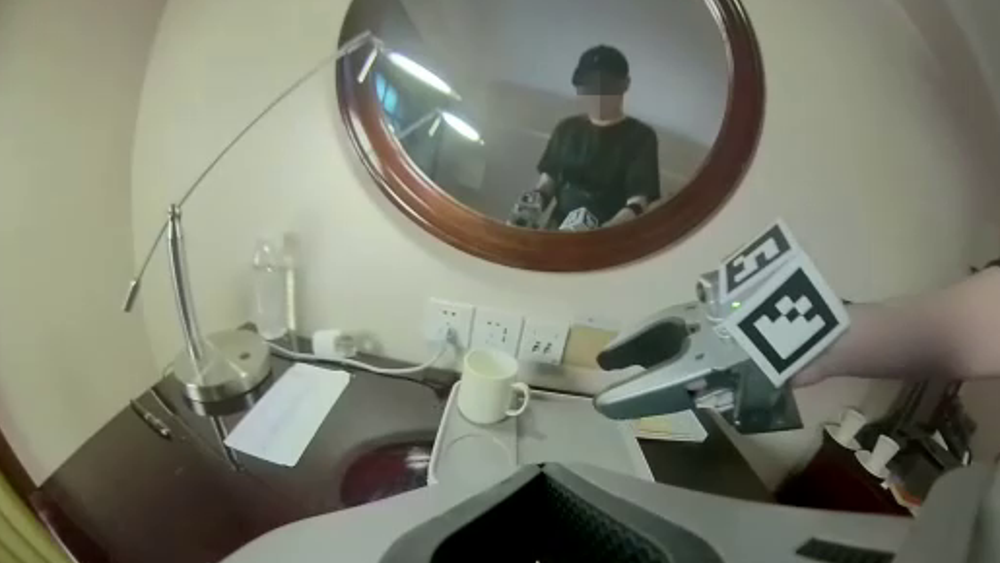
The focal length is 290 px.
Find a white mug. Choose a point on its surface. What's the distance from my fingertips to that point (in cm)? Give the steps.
Where the fingertips would meet: at (561, 446), depth ≈ 11.0 cm
White mug: at (490, 373), depth ≈ 44.6 cm
Ahead = object depth - fingertip depth = 44.6 - 11.0 = 33.6 cm
Right of the fingertips ≈ -8.8 cm
Down from the fingertips ≈ 4.3 cm
Straight-line distance = √(ahead² + right² + down²) = √(33.6² + (-8.8)² + 4.3²) = 35.0 cm
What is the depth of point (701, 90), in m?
0.43
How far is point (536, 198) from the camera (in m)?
0.48
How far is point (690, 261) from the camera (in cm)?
55.3
